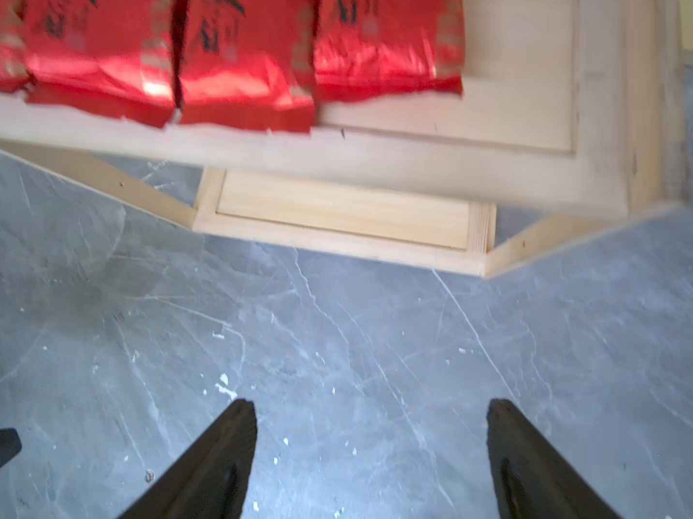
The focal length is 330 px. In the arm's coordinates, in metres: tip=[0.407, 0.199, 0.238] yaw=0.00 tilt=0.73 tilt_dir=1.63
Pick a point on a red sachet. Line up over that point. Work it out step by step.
Red sachet: at (389, 45)
Going straight down, the gripper lands at: (381, 353)
Gap right in the picture ≈ 0.008 m
Gap up in the picture ≈ 0.116 m
Picture right, in the arm's axes = (cos(yaw), sin(yaw)) = (cos(0.00), sin(0.00)) = (1.000, 0.000)
Picture up, in the arm's axes = (-sin(yaw), cos(yaw)) = (0.000, 1.000)
Move = gap right * picture right + gap up * picture up = 0.008 * (1.000, 0.000) + 0.116 * (0.000, 1.000) = (0.008, 0.116) m
Target = tip + move = (0.407, 0.199) + (0.008, 0.116) = (0.415, 0.315) m
Length of the move = sqrt(0.008^2 + 0.116^2) = 0.116 m
Already lined up (within 0.02 m)? 0.116 >= 0.02, so no
